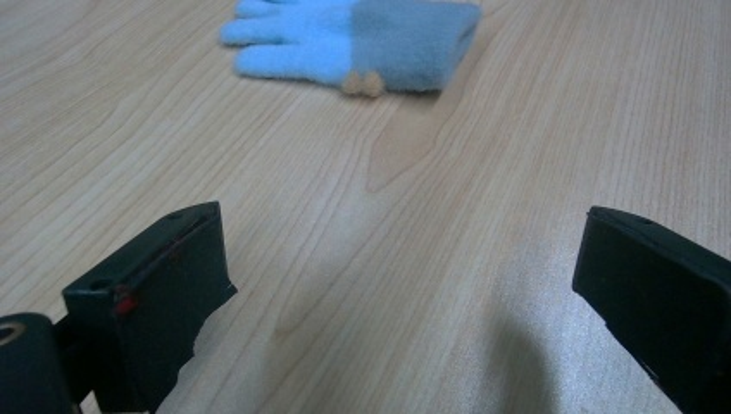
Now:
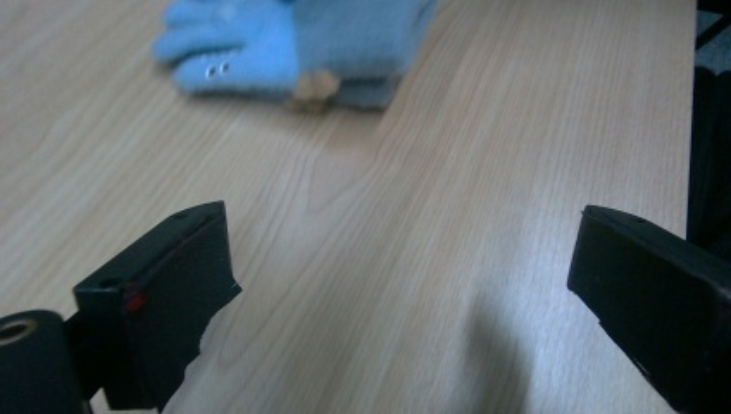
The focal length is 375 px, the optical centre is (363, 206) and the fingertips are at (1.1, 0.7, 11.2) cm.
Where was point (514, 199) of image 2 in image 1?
[580, 186]
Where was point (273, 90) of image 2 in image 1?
[325, 82]
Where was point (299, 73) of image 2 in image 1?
[350, 72]
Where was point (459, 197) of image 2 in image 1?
[522, 182]
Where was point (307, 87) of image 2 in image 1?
[356, 84]
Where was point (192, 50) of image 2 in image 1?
[253, 41]
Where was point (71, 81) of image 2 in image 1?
[137, 66]
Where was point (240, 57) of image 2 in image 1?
[298, 51]
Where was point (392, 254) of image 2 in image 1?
[454, 234]
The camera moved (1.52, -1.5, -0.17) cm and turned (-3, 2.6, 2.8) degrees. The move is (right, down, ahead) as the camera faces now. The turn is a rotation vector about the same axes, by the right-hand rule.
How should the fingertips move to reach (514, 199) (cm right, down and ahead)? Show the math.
Match in image 1: (580, 186)
Lens distortion: small
Without the rotation = (580, 186) rotated by (3, -2.6, -2.8) degrees = (557, 157)
Shift in x = 557 - 514 = 43 px
Pixels from centre = 557 - 363 = 194 px
Depth = (focal length × move right - pixels from centre × move ahead) / shift = (375 × 1.52 - 194 × (-0.17)) / 43 = (570 - (-32.98)) / 43 = 602.98 / 43 = 14.0 cm
Right of the camera = (x - centre x) × depth / focal length = (514 - 363) × 14.0 / 375 = 5.6 cm
Down from the camera = (y - centre y) × depth / focal length = (199 - 206) × 14.0 / 375 = -0.3 cm
Offset = (right, down, depth) - fingertips = (5.6, -0.3, 14.0) - (1.1, 0.7, 11.2) = (4.5, -1.0, 2.8) cm
Between the fingers? no
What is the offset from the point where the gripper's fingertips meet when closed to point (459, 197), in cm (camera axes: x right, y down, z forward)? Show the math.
Match in image 1: (522, 182)
Lens distortion: small
Without the rotation = (522, 182) rotated by (3, -2.6, -2.8) degrees = (501, 156)
Shift in x = 501 - 459 = 42 px
Pixels from centre = 501 - 363 = 138 px
Depth = (focal length × move right - pixels from centre × move ahead) / shift = (375 × 1.52 - 138 × (-0.17)) / 42 = (570 - (-23.46)) / 42 = 593.46 / 42 = 14.1 cm
Right of the camera = (x - centre x) × depth / focal length = (459 - 363) × 14.1 / 375 = 3.6 cm
Down from the camera = (y - centre y) × depth / focal length = (197 - 206) × 14.1 / 375 = -0.3 cm
Offset = (right, down, depth) - fingertips = (3.6, -0.3, 14.1) - (1.1, 0.7, 11.2) = (2.5, -1.0, 2.9) cm
Between the fingers? no
